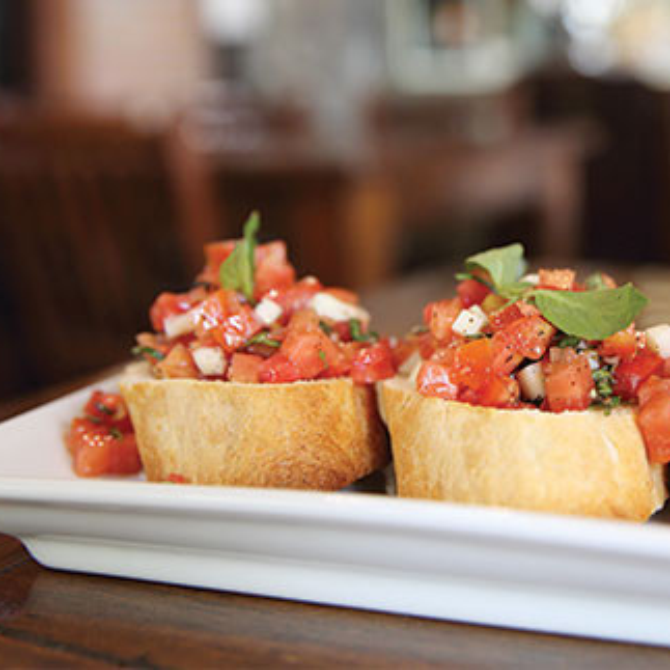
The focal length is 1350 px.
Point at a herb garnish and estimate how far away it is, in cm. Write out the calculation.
Position in the image: (561, 303)
Endpoints: (467, 262), (631, 322)
Apparent span = √((631 − 467)² + (322 − 262)²) = 175 px
Actual span ≈ 4.1 cm
Depth = focal length × actual span / apparent span = 1350 × 4.1 / 175 = 31.6 cm
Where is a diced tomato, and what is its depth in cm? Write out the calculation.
Position in the image: (660, 420)
Endpoints: (654, 378), (666, 461)
Apparent span = √((666 − 654)² + (461 − 378)²) = 84 px
Actual span ≈ 1.9 cm
Depth = focal length × actual span / apparent span = 1350 × 1.9 / 84 = 30.5 cm
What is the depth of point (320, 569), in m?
0.298
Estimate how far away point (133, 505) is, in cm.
29.4
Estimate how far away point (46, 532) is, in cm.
31.4
